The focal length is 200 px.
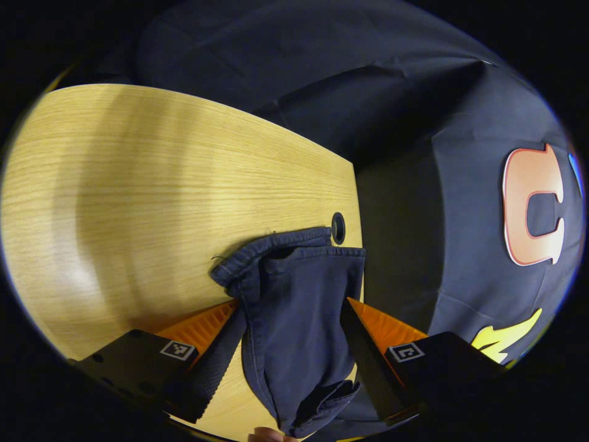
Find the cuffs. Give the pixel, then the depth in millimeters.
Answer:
[276, 245], 169 millimeters

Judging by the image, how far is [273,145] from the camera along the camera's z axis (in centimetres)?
19.5

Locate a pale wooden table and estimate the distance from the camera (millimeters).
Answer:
(141,184), 90 millimeters

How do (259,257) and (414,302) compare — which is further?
(414,302)

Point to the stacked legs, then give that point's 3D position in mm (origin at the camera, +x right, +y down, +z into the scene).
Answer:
(294, 331), at (0, 133, 177)

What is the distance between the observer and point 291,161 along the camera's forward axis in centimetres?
22.0

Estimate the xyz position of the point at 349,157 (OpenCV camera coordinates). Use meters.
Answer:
(0.130, -0.172, 0.432)

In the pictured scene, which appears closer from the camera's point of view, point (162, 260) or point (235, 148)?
point (162, 260)

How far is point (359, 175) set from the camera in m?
0.416

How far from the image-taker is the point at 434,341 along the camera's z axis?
58 millimetres

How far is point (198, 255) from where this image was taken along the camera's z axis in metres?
0.121

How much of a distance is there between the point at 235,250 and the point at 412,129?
0.413 m

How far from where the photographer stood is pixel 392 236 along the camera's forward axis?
1.207 feet

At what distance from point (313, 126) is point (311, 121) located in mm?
16

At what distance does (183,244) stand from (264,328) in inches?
4.08

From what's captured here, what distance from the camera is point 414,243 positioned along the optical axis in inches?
13.14

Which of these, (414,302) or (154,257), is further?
(414,302)

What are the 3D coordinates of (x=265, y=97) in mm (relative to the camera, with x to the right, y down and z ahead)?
(-73, -339, 386)

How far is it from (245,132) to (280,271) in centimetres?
14.6

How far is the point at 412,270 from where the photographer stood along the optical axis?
0.338 metres
